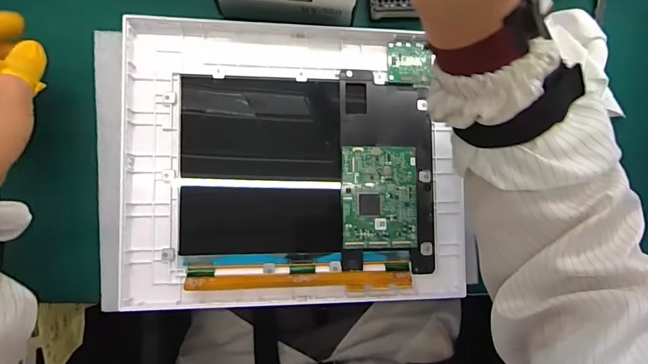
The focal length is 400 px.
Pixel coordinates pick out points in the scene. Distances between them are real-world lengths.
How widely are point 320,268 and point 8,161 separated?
0.251m

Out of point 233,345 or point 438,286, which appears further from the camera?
point 233,345

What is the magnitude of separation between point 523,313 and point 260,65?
0.308 m

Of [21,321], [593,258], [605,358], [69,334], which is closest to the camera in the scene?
[605,358]

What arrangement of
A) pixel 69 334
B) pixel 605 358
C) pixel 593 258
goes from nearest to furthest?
1. pixel 605 358
2. pixel 593 258
3. pixel 69 334

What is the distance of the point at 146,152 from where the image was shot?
0.380 meters

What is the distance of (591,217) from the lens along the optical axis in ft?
0.768

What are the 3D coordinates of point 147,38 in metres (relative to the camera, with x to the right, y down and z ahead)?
(-0.156, -0.128, 0.384)

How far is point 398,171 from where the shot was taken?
37.8 centimetres

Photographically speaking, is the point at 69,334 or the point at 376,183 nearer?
the point at 376,183

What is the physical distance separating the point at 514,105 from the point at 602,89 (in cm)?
29.0

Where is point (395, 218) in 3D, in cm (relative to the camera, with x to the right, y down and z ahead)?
(6.9, 3.5, 37.3)

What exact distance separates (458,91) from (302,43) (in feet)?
0.715

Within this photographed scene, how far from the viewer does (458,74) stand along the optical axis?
0.212 metres

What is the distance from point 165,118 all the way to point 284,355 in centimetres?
35.0

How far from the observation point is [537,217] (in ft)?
0.784

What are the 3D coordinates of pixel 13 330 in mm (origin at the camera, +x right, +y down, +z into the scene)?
(-208, 101, 286)

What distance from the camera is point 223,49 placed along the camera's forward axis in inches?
15.18

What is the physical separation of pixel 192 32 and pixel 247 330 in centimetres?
40.0

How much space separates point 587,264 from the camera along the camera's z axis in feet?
0.798

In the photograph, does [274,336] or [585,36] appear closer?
[585,36]

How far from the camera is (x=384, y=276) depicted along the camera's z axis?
36.2 centimetres

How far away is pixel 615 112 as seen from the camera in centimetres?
42.4
